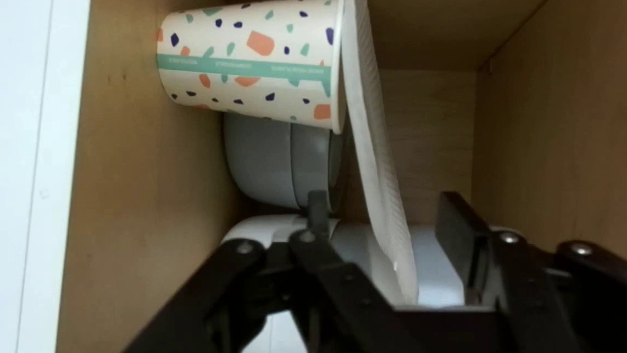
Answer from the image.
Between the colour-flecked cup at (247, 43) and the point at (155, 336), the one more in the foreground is the point at (155, 336).
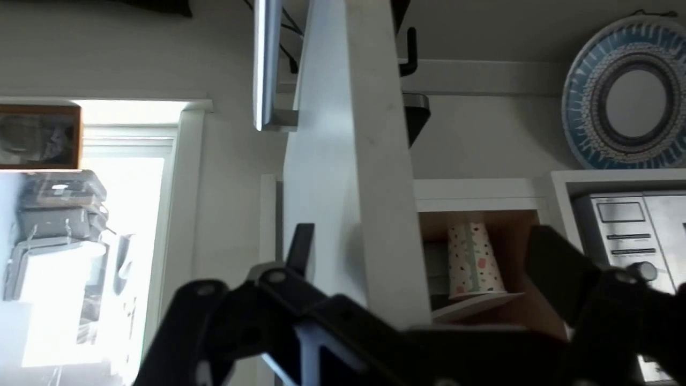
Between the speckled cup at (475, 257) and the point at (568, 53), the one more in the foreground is the speckled cup at (475, 257).
